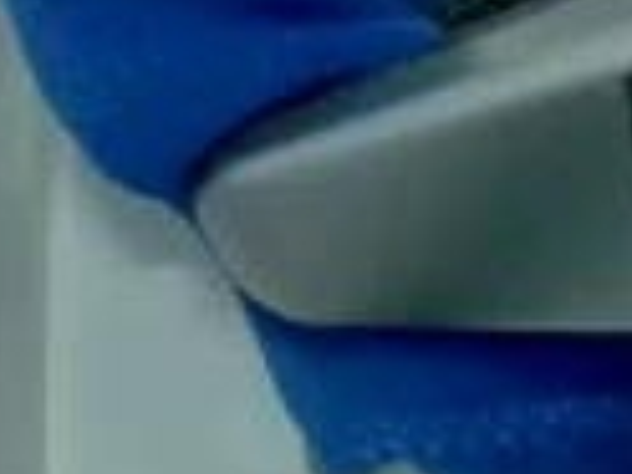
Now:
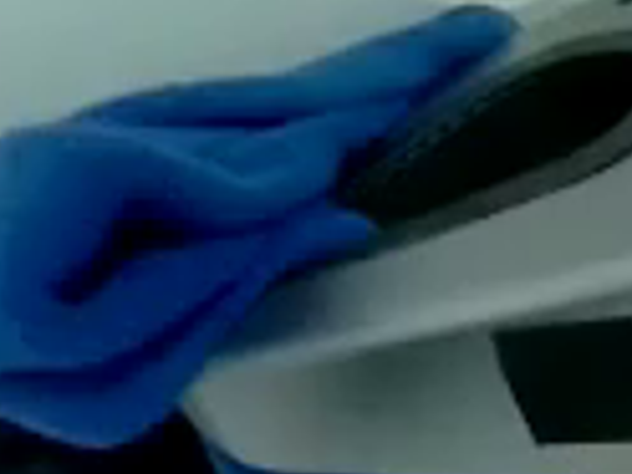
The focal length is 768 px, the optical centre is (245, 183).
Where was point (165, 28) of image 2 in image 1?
hidden
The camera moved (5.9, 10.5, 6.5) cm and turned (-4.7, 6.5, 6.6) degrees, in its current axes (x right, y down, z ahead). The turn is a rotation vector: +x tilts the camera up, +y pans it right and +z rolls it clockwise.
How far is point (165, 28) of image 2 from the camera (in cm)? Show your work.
Match in image 1: hidden, so can't triangulate
Depth by eye ≈ 23.5 cm
